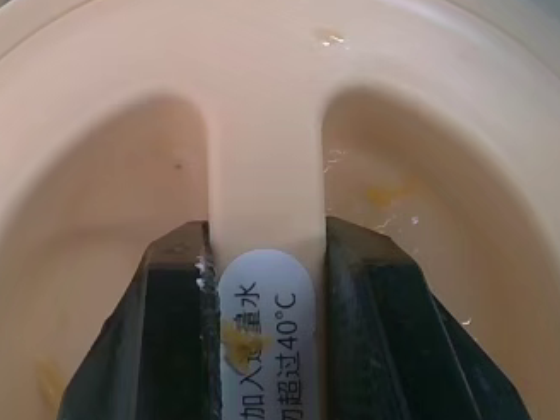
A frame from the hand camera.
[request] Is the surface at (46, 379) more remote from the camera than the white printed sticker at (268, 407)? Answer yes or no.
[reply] Yes
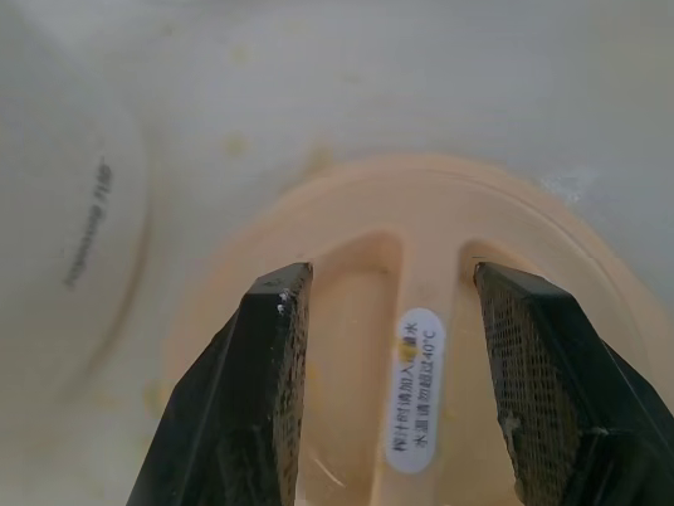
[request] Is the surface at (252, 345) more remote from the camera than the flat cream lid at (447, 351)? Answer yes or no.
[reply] No
